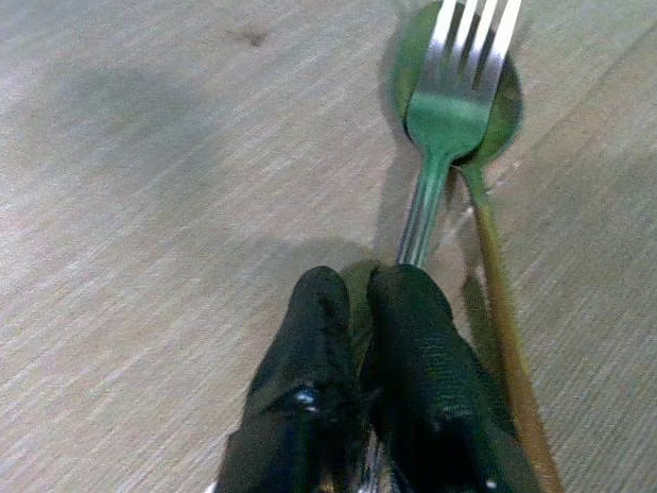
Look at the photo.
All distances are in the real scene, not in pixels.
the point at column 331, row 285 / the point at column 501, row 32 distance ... 9.3 cm
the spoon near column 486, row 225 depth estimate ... 11.6 cm
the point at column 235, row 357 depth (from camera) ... 10.6 cm
